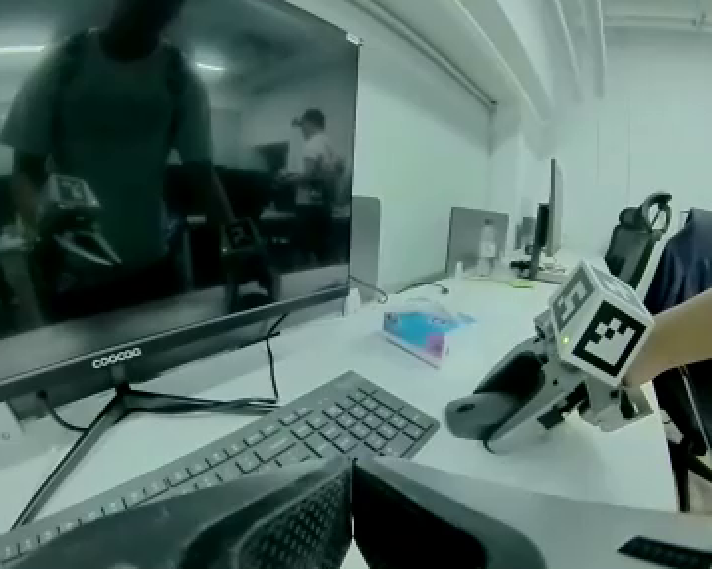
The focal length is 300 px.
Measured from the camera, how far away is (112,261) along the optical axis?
0.20 m

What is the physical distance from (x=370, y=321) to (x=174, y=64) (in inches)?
20.60

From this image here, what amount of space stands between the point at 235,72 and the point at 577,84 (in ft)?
8.58

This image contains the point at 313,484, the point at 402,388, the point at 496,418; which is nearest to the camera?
the point at 313,484

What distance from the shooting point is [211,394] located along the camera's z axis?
1.129 feet

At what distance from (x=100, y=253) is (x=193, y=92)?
0.520ft

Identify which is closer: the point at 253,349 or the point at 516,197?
the point at 253,349

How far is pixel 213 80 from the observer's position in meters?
0.23

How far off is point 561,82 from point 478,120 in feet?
4.45

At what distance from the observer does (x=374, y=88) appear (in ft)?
3.23

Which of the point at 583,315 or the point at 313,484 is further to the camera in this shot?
the point at 583,315

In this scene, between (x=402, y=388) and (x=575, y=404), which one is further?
(x=402, y=388)

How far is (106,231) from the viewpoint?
0.638 feet

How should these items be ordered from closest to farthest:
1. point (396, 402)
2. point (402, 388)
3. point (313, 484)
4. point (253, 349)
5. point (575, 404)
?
point (313, 484)
point (575, 404)
point (396, 402)
point (402, 388)
point (253, 349)

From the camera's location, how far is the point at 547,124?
7.508 feet

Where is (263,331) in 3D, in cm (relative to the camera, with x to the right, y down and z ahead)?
(-15.8, 7.9, 49.2)

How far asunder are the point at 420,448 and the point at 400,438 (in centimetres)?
2.3

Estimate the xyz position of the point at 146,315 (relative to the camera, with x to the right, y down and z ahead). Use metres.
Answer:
(-0.186, 0.024, 0.231)

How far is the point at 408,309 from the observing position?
1.611 ft

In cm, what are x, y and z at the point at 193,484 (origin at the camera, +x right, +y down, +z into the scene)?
(-12.6, 15.4, 18.6)

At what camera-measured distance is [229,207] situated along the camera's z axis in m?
0.28

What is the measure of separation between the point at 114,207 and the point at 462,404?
390 mm

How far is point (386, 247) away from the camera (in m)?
1.19
